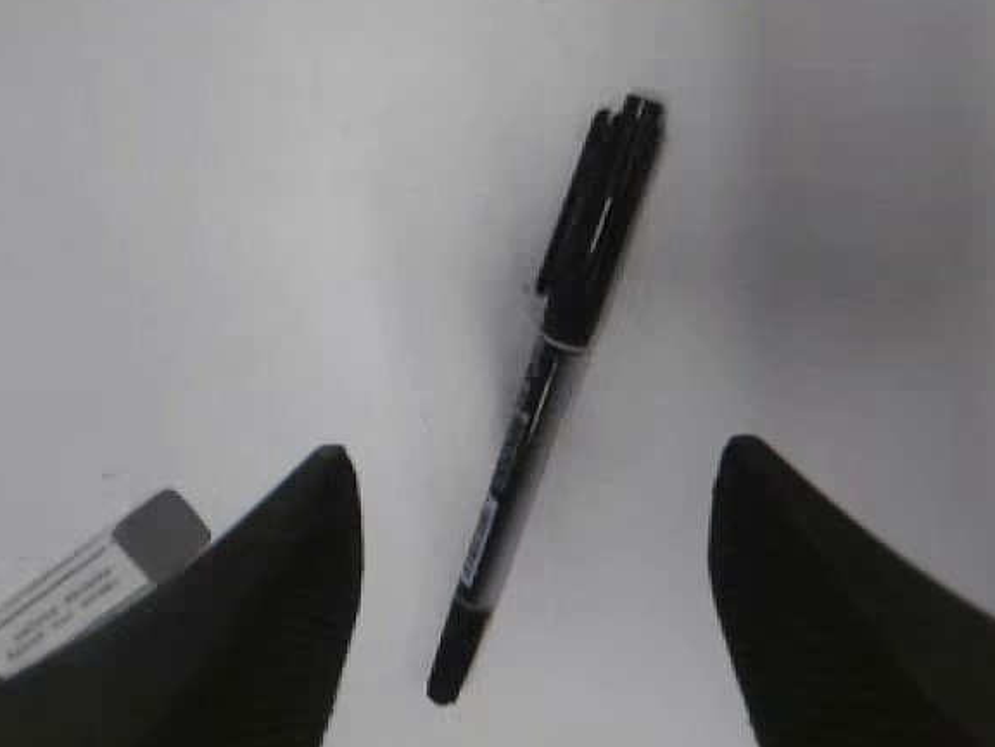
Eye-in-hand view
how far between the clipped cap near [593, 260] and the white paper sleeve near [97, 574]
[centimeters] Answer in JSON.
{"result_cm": 12.4}
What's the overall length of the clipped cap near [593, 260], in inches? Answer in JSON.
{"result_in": 1.9}
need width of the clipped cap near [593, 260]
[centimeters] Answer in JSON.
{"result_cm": 1.3}
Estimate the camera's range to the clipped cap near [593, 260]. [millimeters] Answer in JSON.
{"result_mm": 164}
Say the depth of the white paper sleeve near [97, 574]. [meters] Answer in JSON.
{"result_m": 0.181}
